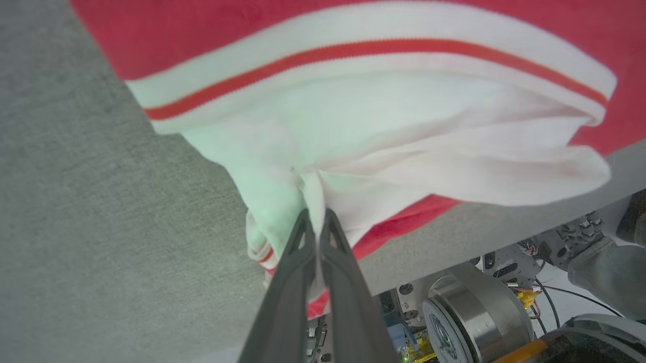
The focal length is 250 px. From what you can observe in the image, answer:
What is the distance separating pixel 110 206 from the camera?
0.101 m

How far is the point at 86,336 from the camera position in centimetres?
13.2

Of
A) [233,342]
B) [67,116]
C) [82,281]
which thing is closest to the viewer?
[67,116]

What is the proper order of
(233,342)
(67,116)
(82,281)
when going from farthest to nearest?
(233,342)
(82,281)
(67,116)

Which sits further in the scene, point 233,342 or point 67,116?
point 233,342

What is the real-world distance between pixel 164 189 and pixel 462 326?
37.9 centimetres

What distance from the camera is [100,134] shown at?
0.288 ft

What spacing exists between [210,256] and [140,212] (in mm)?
37

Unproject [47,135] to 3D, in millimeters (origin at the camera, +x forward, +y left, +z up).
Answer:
(83, 95, 13)

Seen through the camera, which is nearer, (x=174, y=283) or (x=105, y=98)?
(x=105, y=98)

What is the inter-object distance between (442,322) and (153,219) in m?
0.394

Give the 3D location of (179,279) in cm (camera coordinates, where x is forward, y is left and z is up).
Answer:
(12.4, 7.1, -5.4)

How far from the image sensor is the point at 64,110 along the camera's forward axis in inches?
3.19

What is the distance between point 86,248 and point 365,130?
132mm

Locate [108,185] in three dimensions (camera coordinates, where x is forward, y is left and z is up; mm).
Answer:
(97, 84, -5)

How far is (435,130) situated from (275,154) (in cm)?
6.5

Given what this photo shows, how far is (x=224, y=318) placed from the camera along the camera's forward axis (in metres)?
0.145

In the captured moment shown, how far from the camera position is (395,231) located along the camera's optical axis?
0.125m

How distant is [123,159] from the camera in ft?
0.307

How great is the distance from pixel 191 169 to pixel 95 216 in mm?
47

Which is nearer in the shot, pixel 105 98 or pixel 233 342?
pixel 105 98

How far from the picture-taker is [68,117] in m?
0.082

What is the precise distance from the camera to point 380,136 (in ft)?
0.321
